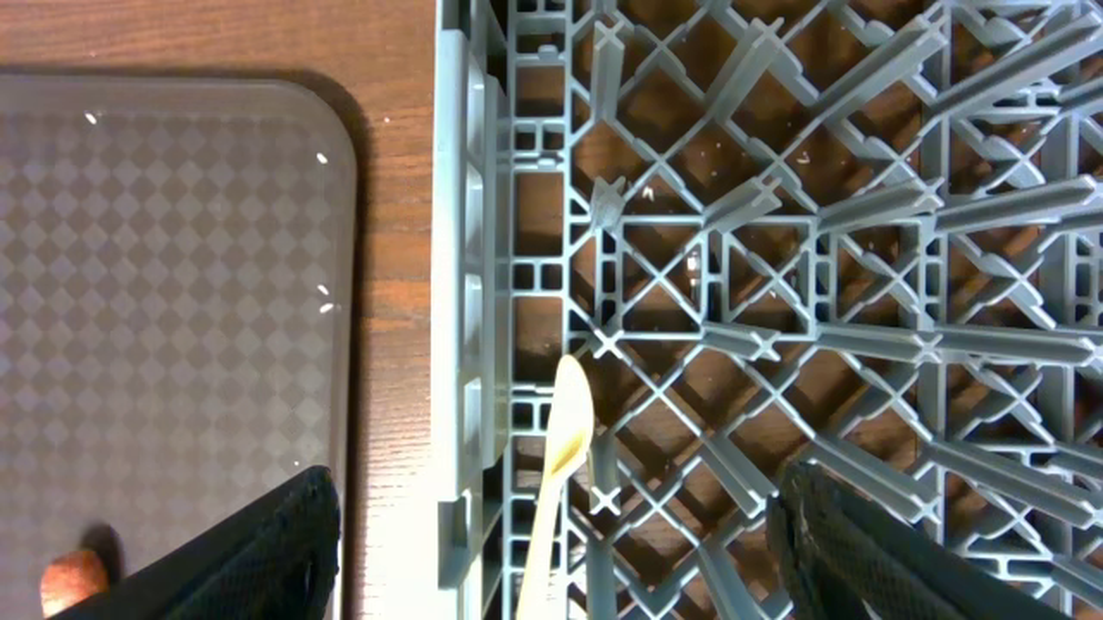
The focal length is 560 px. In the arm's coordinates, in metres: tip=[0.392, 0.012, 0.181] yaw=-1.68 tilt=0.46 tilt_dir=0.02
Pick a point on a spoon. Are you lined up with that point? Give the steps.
Spoon: at (573, 403)
Going straight down, the gripper lands at: (570, 397)
Gap right in the image ≈ 0.001 m
Gap up in the image ≈ -0.003 m
Image right, in the arm's axes = (cos(yaw), sin(yaw)) = (cos(-1.68), sin(-1.68)) = (-0.109, -0.994)
Image up, in the arm's axes = (-sin(yaw), cos(yaw)) = (0.994, -0.109)
Move = gap right × image right + gap up × image up = 0.001 × (-0.109, -0.994) + (-0.003) × (0.994, -0.109) = (-0.003, -0.001) m
Target = tip + move = (0.392, 0.012) + (-0.003, -0.001) = (0.389, 0.011) m
Length of the move = √((-0.003)² + (-0.001)²) = 0.003 m
Lined up (within 0.02 m)? 0.003 < 0.02, so yes
